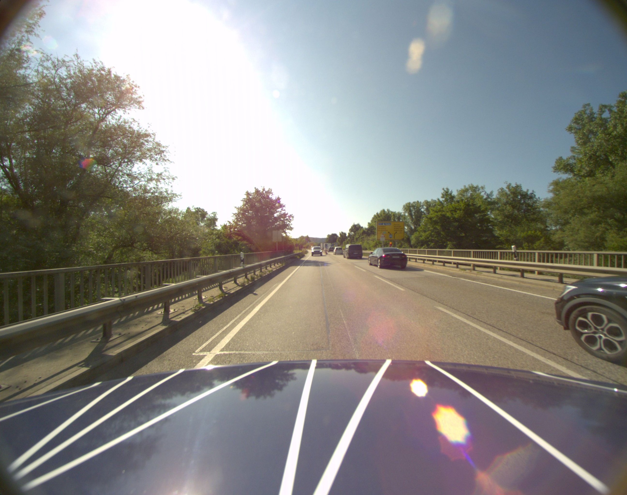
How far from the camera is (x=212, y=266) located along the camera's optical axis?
905cm

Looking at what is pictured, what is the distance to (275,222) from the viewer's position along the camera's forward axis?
30182 millimetres

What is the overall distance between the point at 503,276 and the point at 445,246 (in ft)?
55.0

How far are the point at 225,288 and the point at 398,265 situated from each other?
1002 centimetres

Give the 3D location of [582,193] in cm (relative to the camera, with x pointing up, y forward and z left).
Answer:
(618, 2419, -2939)

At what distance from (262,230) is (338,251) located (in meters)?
19.4

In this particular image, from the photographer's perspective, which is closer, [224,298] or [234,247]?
[224,298]

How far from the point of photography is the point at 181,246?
11301 mm

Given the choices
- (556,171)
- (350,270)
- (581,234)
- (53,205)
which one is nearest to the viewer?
(53,205)

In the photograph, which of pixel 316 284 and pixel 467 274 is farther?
pixel 467 274

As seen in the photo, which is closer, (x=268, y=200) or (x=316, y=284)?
(x=316, y=284)

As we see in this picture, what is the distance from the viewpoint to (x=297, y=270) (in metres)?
16.1

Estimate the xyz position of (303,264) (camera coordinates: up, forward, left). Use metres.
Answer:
(-1.41, 21.58, 1.12)

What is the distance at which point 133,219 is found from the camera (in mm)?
9824

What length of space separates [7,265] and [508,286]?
15.8 meters

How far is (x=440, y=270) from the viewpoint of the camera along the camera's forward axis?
43.4 ft

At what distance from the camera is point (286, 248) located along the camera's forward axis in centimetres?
3114

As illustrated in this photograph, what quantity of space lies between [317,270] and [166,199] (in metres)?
10.0

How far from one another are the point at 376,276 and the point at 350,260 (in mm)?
12325

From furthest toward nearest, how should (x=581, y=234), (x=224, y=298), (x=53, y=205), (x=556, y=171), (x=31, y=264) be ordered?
(x=556, y=171) > (x=581, y=234) > (x=53, y=205) > (x=31, y=264) > (x=224, y=298)

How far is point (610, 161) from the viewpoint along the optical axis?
2668 centimetres

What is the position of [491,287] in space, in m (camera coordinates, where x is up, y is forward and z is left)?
(-1.40, 8.36, -6.70)

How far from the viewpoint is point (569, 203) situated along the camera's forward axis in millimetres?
24502
